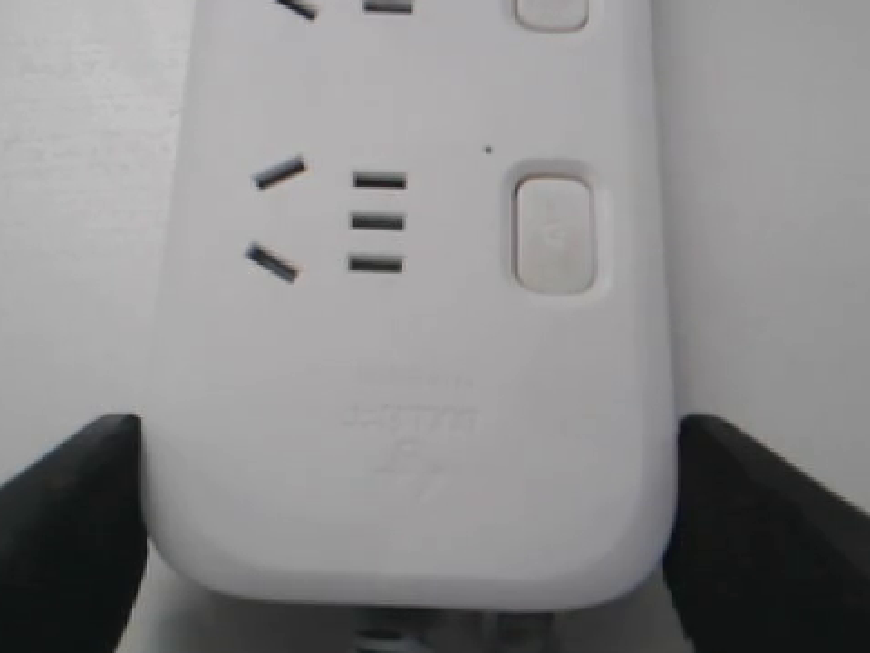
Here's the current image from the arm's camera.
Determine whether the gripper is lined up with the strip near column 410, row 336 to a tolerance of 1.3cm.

no

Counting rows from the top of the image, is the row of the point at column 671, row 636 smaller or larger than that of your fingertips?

larger

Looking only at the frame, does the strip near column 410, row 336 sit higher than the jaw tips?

yes

